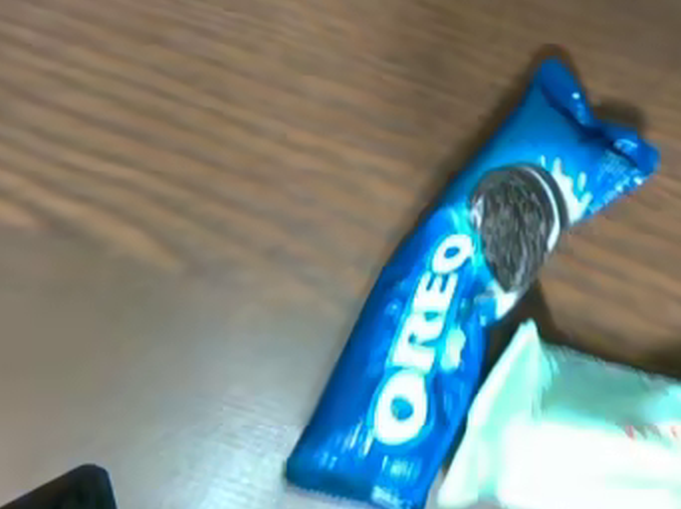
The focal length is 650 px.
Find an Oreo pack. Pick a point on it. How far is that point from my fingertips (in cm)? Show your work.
Where the fingertips would meet: pixel (414, 504), depth ≈ 9.5 cm
Oreo pack: pixel (454, 305), depth ≈ 24.8 cm
Forward = object depth - fingertip depth = 24.8 - 9.5 = 15.3 cm
Right of the fingertips ≈ 1.4 cm
Down from the fingertips ≈ -2.3 cm
Distance = √(forward² + right² + down²) = √(15.3² + 1.4² + (-2.3)²) = 15.5 cm
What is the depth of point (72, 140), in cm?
26.9
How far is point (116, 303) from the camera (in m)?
0.27
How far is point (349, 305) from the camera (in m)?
0.28
